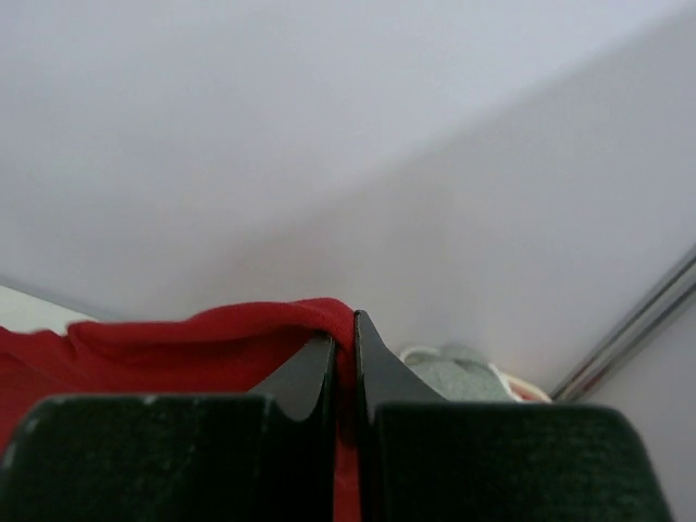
> distance from camera to the grey garment located at column 457, row 370?
About 60.5 cm
> I wonder if the spot at column 282, row 129 is further away from the camera than the spot at column 595, row 376.
No
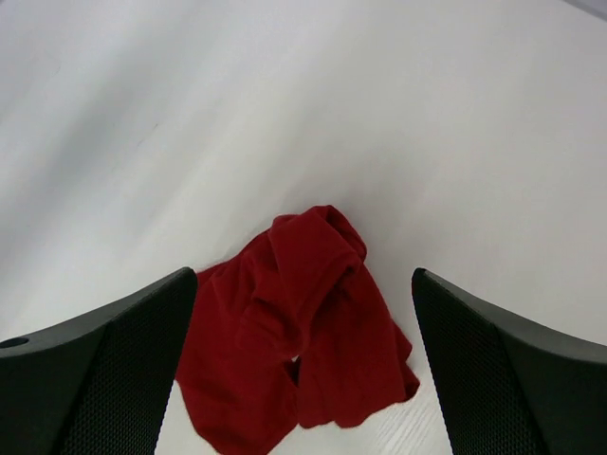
> distance from camera to the red t-shirt located at column 299, row 332?
About 29.0 cm
